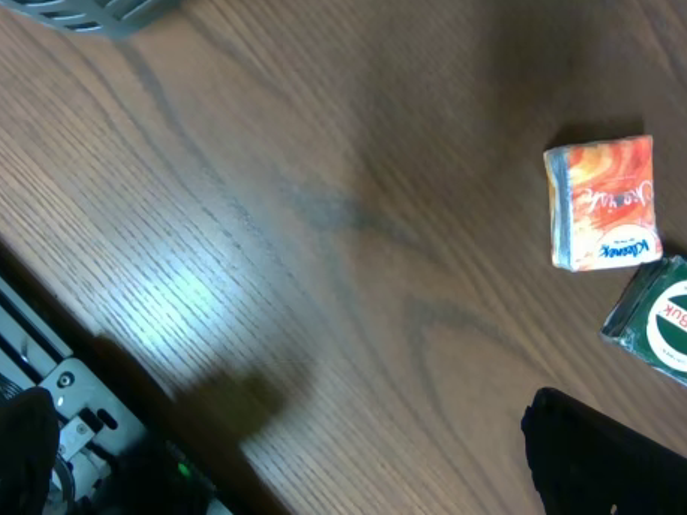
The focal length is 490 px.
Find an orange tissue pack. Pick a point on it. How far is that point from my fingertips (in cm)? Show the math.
Where the fingertips would meet: pixel (281, 419), depth ≈ 9.5 cm
Orange tissue pack: pixel (600, 171), depth ≈ 27.1 cm
Ahead = object depth − fingertip depth = 27.1 − 9.5 = 17.6 cm
Right of the fingertips ≈ 17.8 cm
Down from the fingertips ≈ -7.6 cm
Total distance = √(ahead² + right² + down²) = √(17.6² + 17.8² + (-7.6)²) = 26.2 cm
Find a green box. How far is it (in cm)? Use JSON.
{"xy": [683, 319], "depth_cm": 28.2}
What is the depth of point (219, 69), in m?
0.308
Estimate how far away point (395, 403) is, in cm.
31.7
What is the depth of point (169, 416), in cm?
32.5
